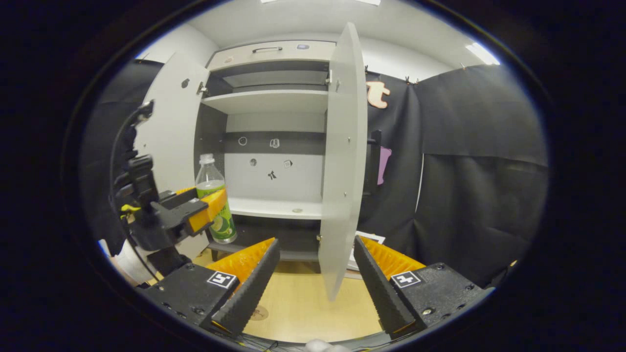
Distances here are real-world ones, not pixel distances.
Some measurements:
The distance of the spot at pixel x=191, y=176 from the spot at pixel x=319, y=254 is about 56.4 centimeters.
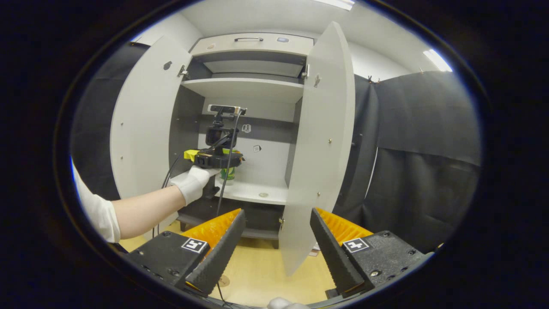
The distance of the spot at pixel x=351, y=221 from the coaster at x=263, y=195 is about 107.4 centimeters.
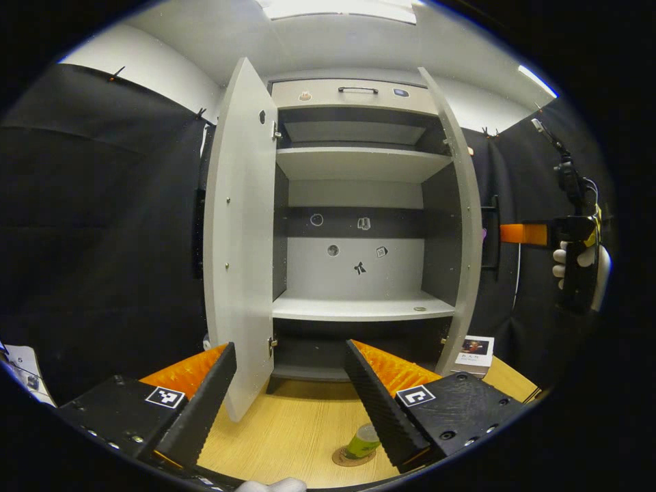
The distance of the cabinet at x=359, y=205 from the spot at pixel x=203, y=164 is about 81.9 centimeters.
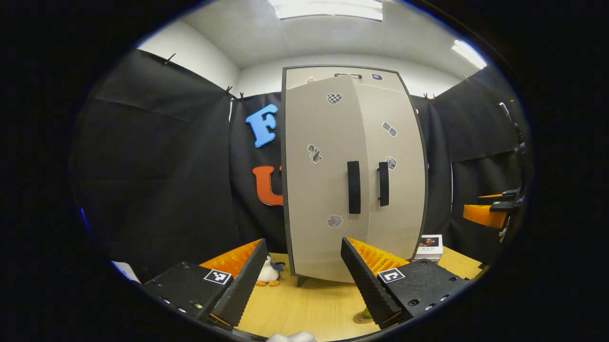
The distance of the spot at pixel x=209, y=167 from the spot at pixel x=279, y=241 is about 75.3 centimeters.
